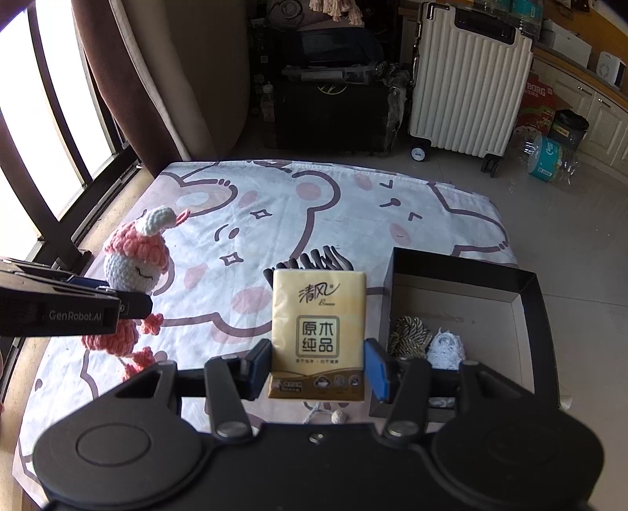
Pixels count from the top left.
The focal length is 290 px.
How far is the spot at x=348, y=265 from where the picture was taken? The camera sees the spot at x=348, y=265 at a depth of 33.9 cm.
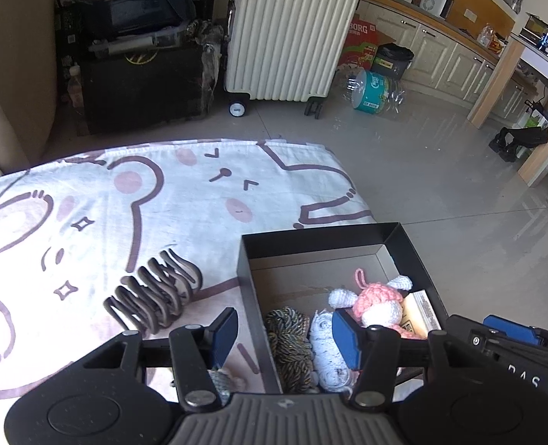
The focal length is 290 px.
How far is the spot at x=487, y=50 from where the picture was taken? The camera sees the spot at x=487, y=50 at a depth of 128.4 cm.
